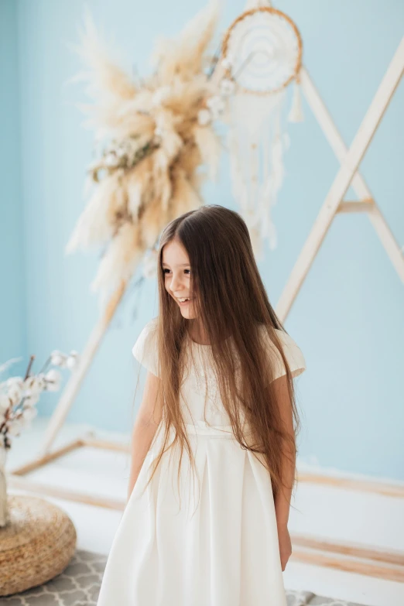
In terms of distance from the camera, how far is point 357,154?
6.28 feet

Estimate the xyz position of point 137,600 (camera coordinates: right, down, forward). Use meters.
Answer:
(-0.12, 0.56, 1.15)

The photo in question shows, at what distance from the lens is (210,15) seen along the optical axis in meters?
2.12

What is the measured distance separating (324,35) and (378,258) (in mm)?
879

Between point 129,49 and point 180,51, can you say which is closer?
point 180,51

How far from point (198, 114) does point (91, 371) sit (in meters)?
1.41

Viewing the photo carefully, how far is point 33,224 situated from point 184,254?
2.15 meters

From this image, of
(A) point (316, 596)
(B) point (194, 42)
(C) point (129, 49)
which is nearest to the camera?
(A) point (316, 596)

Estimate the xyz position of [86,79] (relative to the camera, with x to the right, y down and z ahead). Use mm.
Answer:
(-501, -968, 2652)

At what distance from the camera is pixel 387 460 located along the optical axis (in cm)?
242

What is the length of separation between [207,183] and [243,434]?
1.56 metres

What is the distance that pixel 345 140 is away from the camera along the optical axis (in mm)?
2365

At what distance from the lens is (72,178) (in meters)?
2.94

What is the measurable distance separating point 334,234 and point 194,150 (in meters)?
0.65

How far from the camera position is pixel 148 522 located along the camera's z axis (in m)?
1.19

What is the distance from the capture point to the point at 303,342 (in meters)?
2.51

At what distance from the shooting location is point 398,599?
5.32 ft

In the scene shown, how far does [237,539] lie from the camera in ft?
3.76

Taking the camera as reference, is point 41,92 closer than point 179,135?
No

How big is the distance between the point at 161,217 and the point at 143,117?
35 centimetres

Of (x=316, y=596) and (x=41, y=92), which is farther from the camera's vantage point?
(x=41, y=92)

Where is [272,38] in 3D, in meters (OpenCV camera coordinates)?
(0.24, -0.89, 2.06)

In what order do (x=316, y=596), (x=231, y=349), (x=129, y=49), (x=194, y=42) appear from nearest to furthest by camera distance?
(x=231, y=349) < (x=316, y=596) < (x=194, y=42) < (x=129, y=49)
